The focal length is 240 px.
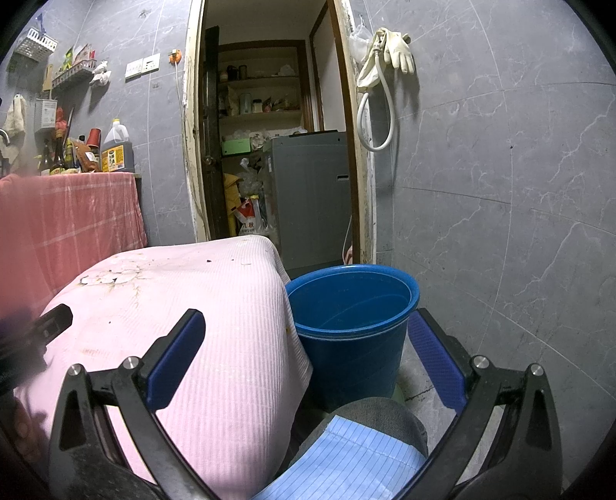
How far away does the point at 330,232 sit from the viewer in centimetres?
140.2

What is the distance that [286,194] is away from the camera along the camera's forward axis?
1278 millimetres

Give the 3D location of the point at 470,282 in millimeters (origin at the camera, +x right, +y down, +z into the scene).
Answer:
(518, 120, 594)

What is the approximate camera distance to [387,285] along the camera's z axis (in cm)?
49.1

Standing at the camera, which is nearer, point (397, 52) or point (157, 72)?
point (397, 52)

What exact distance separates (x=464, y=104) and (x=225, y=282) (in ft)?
2.472

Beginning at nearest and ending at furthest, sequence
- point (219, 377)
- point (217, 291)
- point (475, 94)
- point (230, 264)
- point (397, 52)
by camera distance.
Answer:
point (219, 377) → point (217, 291) → point (230, 264) → point (475, 94) → point (397, 52)

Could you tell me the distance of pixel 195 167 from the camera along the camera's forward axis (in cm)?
82.7

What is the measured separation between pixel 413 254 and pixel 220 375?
901mm

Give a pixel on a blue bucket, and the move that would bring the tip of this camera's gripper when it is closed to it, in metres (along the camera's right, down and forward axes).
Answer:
[352, 303], offset (0.119, 0.108, 0.424)

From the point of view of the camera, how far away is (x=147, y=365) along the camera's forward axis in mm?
60

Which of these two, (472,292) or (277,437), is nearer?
(277,437)

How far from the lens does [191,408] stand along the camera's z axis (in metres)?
0.130

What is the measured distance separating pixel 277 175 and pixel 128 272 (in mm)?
982

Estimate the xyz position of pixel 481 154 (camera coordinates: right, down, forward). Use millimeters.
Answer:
(489, -247, 479)

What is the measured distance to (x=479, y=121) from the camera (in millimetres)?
448

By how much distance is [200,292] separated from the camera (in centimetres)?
27.9

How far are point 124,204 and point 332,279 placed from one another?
71.2 centimetres
